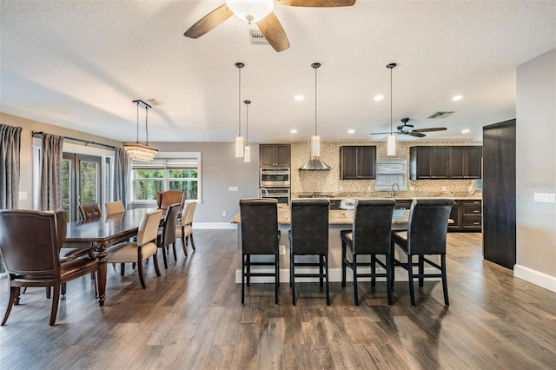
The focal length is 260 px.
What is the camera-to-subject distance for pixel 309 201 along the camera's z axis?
260 cm

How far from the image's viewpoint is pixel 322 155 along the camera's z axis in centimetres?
715

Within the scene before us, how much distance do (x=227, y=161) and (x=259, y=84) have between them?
4090 millimetres

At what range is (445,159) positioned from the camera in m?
6.73

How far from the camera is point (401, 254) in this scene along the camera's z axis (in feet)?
10.7

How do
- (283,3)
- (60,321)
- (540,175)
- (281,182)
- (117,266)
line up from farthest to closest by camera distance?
(281,182)
(117,266)
(540,175)
(60,321)
(283,3)

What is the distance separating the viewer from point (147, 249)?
3205 millimetres

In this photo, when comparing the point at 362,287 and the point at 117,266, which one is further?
the point at 117,266

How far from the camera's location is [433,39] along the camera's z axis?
2.23 metres

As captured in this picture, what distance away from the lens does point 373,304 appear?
8.58 ft

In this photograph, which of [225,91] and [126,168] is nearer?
[225,91]

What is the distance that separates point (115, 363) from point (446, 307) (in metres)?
2.89

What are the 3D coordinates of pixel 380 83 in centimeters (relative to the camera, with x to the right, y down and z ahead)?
(128, -126, 317)

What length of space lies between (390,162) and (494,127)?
3.34m

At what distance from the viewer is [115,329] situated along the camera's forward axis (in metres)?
2.19

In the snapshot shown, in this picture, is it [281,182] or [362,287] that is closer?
[362,287]

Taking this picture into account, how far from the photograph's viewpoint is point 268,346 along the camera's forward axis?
1.93m

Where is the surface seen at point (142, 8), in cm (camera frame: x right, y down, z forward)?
(-97, -127, 183)

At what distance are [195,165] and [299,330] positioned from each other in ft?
19.2

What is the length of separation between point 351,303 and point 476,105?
3.77m

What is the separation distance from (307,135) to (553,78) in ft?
13.8

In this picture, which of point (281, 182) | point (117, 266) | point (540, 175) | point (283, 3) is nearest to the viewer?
point (283, 3)

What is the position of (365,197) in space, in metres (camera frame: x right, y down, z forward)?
(2.38, 0.34, 6.96)
